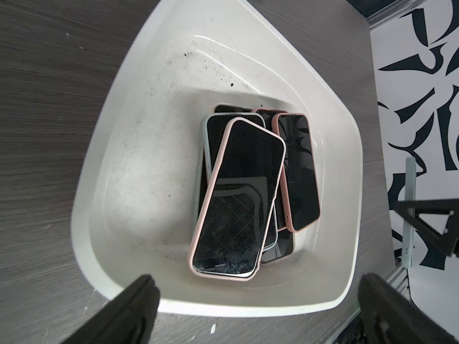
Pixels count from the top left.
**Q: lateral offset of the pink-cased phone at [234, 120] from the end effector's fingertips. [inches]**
left: 0.7 inches

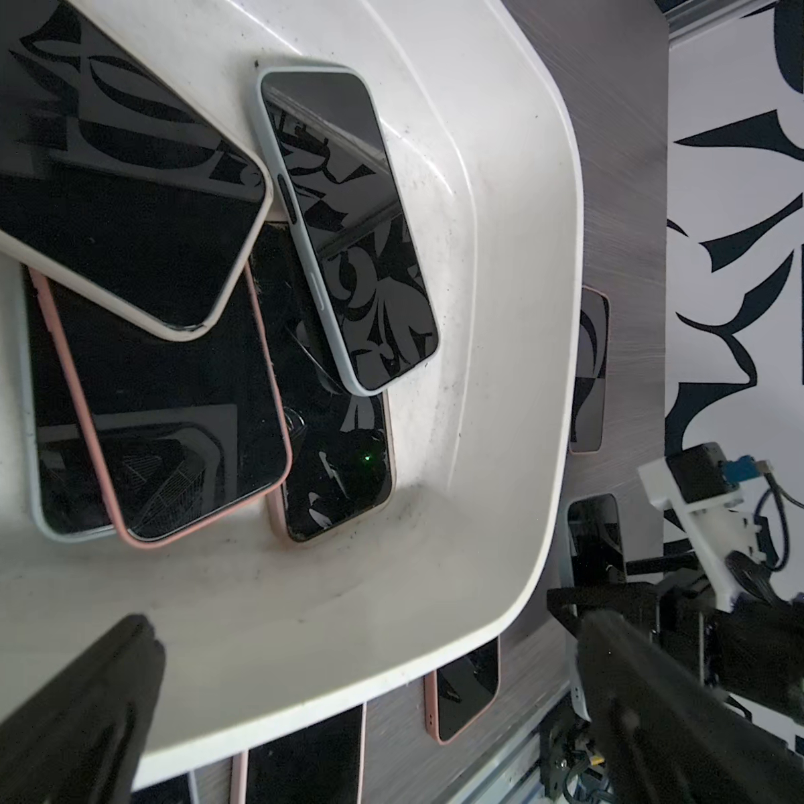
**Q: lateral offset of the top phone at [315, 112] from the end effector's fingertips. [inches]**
left: 0.8 inches

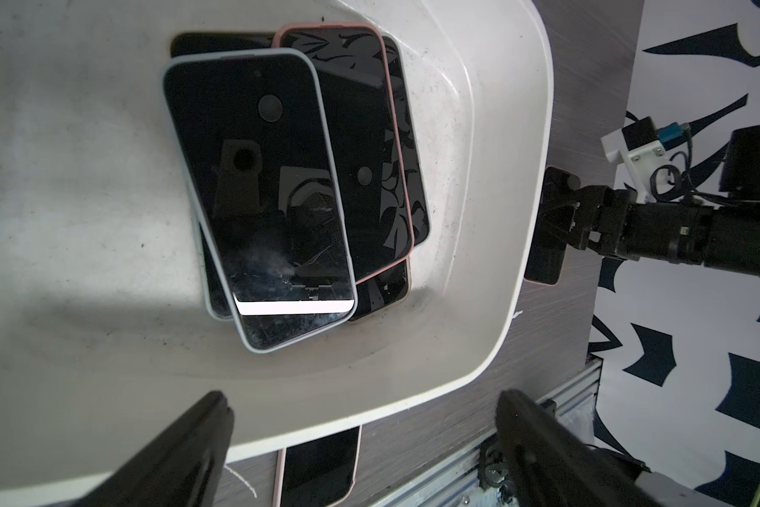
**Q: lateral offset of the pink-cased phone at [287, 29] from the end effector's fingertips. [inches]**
left: 1.5 inches

